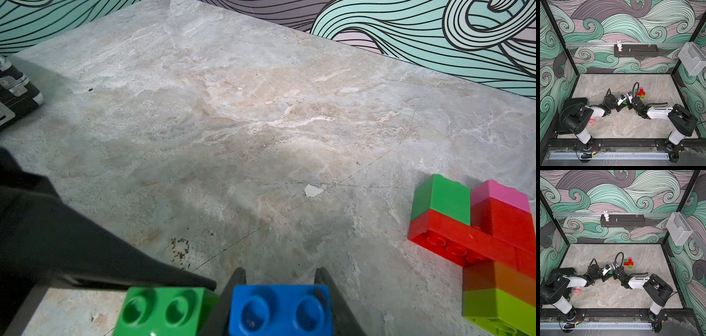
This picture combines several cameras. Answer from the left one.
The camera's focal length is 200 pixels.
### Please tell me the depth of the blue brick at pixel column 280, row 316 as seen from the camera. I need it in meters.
0.058 m

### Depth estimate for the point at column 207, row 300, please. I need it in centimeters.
7.9 cm

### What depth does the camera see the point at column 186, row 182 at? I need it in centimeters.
21.3 cm

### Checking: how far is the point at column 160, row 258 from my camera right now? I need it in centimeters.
17.5 cm

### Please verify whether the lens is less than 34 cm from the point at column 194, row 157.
yes

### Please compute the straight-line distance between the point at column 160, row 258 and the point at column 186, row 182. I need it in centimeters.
7.0 cm

